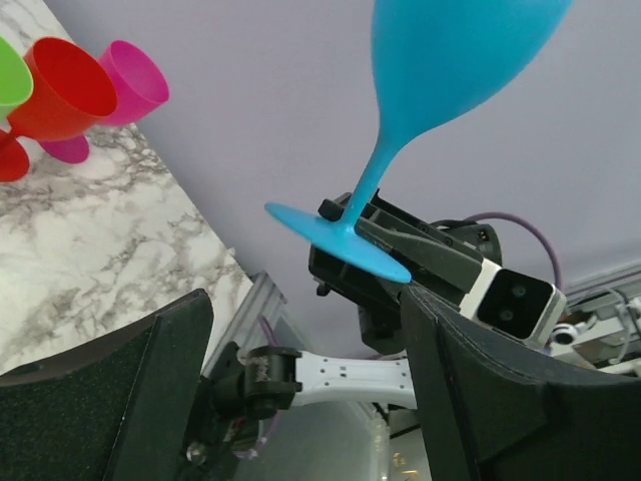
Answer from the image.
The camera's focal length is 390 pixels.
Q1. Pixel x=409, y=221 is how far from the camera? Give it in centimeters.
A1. Around 27.0 centimeters

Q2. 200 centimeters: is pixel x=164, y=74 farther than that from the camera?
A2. No

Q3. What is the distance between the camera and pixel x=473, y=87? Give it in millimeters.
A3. Around 154 millimeters

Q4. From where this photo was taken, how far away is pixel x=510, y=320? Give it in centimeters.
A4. Around 25.1 centimeters

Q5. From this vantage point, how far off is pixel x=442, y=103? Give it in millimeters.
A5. Around 159 millimeters

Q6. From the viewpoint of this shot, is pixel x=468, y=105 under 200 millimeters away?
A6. Yes

